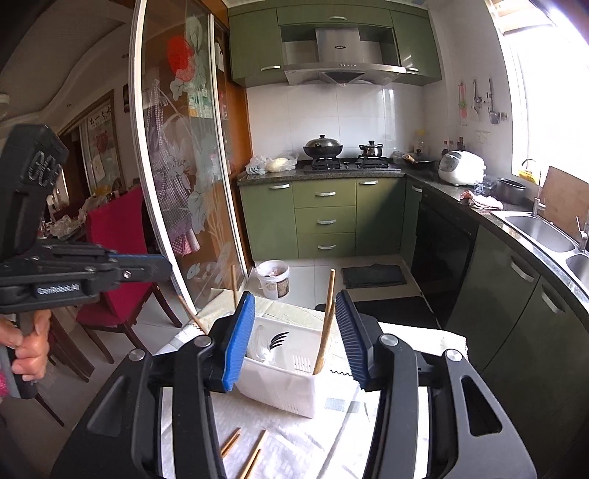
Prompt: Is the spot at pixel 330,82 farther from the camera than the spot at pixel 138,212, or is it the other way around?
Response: spot at pixel 330,82

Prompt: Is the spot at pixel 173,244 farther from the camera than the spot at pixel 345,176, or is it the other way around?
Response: spot at pixel 345,176

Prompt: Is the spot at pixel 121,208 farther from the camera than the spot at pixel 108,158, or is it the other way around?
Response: spot at pixel 108,158

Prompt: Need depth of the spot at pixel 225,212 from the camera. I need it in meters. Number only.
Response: 1.50

